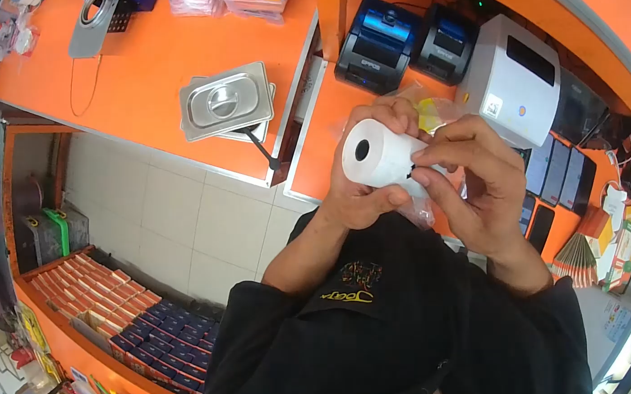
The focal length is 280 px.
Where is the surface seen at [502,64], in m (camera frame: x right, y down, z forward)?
(0.317, -0.216, 0.348)

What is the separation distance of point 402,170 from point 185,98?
0.442m

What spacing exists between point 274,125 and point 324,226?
320 millimetres

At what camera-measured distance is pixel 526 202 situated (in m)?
0.537

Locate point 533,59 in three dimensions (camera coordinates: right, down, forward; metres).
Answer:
(0.402, -0.242, 0.341)

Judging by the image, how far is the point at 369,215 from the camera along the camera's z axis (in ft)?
0.763

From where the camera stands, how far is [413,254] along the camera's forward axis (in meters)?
0.333

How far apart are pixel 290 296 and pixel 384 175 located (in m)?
0.225

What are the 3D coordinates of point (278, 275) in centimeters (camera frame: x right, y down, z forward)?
(-5.1, 10.9, 37.1)

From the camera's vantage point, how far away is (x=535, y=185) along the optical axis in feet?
1.732

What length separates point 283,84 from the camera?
21.40 inches

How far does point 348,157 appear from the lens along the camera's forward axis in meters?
0.219

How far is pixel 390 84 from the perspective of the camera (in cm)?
49.7

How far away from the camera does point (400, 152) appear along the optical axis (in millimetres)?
193

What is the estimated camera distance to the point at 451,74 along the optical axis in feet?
1.563

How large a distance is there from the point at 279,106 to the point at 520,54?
1.617 feet
